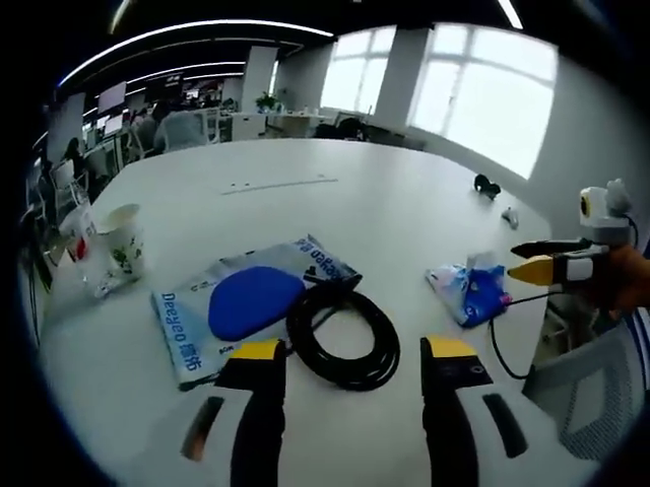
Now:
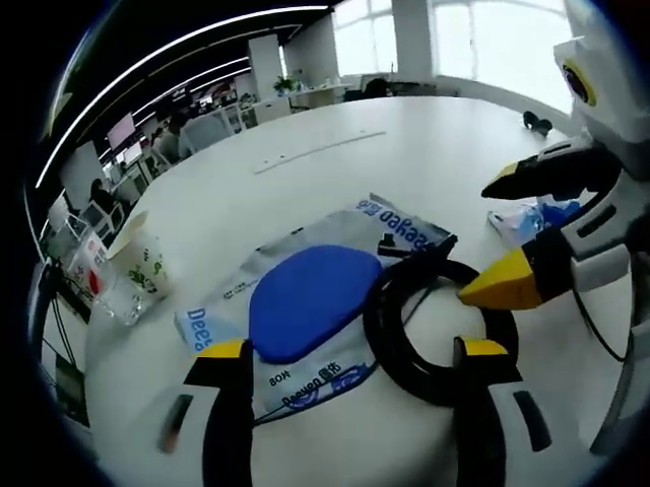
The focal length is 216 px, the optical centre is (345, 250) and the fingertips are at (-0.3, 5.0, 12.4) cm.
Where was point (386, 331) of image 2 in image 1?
[300, 328]
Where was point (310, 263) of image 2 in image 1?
[256, 277]
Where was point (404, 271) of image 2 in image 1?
[318, 293]
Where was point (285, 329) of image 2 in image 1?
[234, 317]
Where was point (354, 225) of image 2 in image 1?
[290, 256]
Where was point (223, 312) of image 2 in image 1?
[189, 300]
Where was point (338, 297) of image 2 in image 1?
[271, 303]
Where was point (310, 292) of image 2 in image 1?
[253, 296]
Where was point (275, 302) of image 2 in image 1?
[229, 299]
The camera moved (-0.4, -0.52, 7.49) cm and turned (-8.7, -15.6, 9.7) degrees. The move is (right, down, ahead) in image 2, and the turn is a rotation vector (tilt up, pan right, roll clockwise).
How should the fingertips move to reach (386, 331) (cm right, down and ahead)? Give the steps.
In image 1: (300, 328)
Lens distortion: too large to triangulate
Depth by eye ≈ 11.9 cm
Right of the camera ≈ 2.4 cm
Down from the camera ≈ 4.8 cm
Offset = (right, down, depth) - fingertips = (2.4, 4.8, 11.9) - (-0.3, 5.0, 12.4) = (2.7, -0.2, -0.5) cm
Would the fingertips close on that exact spot? maybe
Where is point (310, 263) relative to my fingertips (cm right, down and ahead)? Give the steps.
In image 1: (256, 277)
Lens distortion: too large to triangulate
Depth by eye ≈ 16.9 cm
Right of the camera = (x - centre x) * depth / focal length = (310 - 345) * 16.9 / 216 = -2.7 cm
Down from the camera = (y - centre y) * depth / focal length = (263 - 250) * 16.9 / 216 = 1.0 cm
Offset = (right, down, depth) - fingertips = (-2.7, 1.0, 16.9) - (-0.3, 5.0, 12.4) = (-2.4, -4.0, 4.5) cm
Would the fingertips close on that exact spot? no
